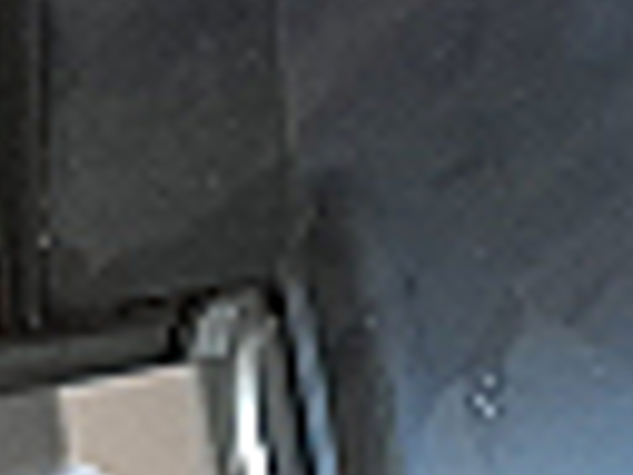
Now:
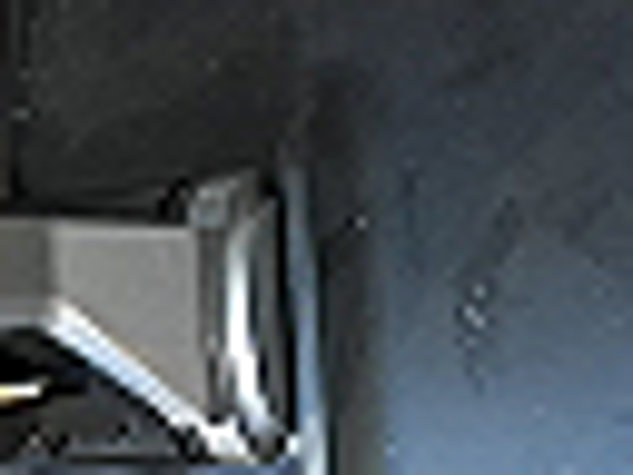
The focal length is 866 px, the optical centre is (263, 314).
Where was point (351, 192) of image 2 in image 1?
[353, 296]
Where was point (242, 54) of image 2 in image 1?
[244, 164]
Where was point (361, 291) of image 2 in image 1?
[374, 389]
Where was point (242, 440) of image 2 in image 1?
out of view
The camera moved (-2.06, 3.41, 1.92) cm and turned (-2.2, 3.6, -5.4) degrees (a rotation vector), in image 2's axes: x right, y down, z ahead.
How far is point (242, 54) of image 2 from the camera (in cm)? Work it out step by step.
Match in image 1: (244, 164)
Lens distortion: small
Corrected for the turn = (244, 164) rotated by (2.2, -3.6, 5.4) degrees = (205, 125)
Disparity in y = 125 - 54 = 71 px
Pixels from centre = 125 - 314 = -189 px
Depth = (focal length × move down - pixels from centre × move ahead) / disparity = (866 × 3.41 - (-189) × 1.92) / 71 = (2953.06 - (-362.88)) / 71 = 3315.94 / 71 = 46.7 cm
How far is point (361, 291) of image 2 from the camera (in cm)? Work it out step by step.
Match in image 1: (374, 389)
Lens distortion: small
Corrected for the turn = (374, 389) rotated by (2.2, -3.6, 5.4) degrees = (313, 363)
Disparity in y = 363 - 291 = 72 px
Pixels from centre = 363 - 314 = 49 px
Depth = (focal length × move down - pixels from centre × move ahead) / disparity = (866 × 3.41 - 49 × 1.92) / 72 = (2953.06 - 94.08) / 72 = 2858.98 / 72 = 39.7 cm
